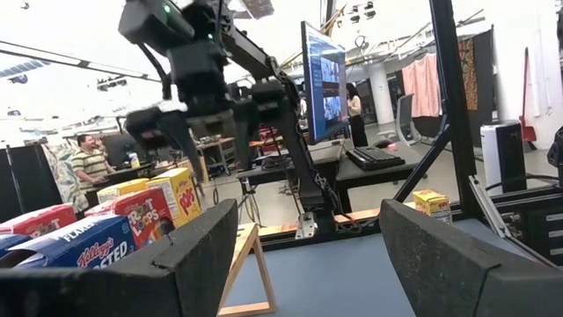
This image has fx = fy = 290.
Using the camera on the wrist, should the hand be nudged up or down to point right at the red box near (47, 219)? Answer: Nudge it down.
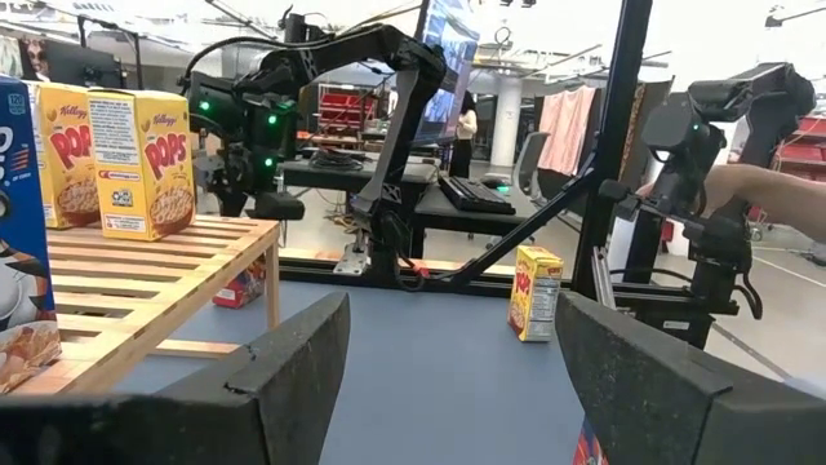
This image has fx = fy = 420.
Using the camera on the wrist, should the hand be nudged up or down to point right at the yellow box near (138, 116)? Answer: Nudge it up.
